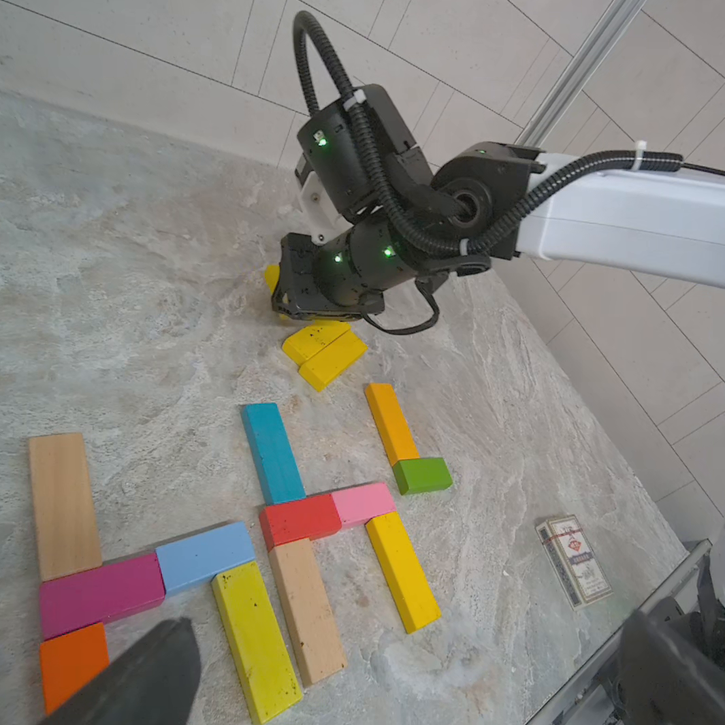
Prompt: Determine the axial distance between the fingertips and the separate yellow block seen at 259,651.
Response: 5 in.

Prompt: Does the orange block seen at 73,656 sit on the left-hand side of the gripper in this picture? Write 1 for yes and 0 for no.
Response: 1

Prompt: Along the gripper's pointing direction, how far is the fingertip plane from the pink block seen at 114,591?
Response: 5 in.

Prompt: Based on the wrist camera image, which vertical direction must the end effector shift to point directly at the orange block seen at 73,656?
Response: Down.

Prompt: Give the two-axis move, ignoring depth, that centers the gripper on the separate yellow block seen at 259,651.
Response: Left: 4 in, then down: 8 in.

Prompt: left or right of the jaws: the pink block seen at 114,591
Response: Left.

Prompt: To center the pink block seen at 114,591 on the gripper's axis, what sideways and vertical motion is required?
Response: Left: 7 in, then down: 5 in.

